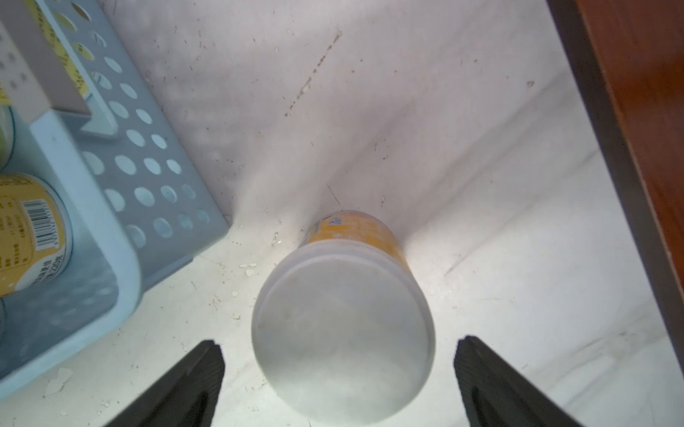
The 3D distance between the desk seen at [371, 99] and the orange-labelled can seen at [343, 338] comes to 4.7 inches.
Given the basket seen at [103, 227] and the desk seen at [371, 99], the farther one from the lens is the desk.
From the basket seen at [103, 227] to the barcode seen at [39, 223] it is 5.5 inches.
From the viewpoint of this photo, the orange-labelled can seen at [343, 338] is 3.6 inches away.
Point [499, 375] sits 3.0 inches from the camera.
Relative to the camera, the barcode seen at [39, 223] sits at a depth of 6.3 inches.
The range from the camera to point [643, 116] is 5.0 inches.
